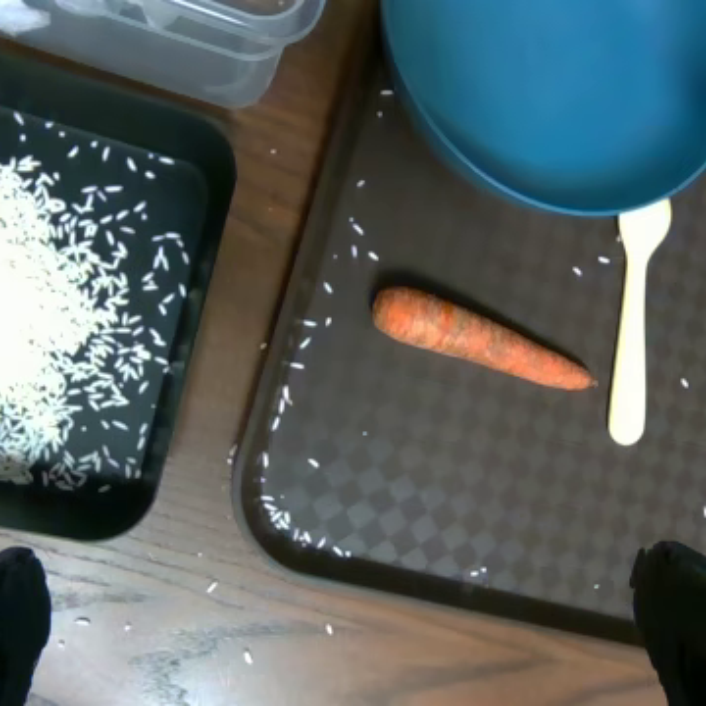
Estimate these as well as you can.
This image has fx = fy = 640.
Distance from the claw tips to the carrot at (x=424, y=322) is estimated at 225 mm.
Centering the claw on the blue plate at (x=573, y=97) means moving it 133 mm right and 45 mm up.
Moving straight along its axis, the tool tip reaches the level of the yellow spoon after 287 mm.
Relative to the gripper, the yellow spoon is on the right.
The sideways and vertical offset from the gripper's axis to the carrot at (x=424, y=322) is 43 mm right and 50 mm down.
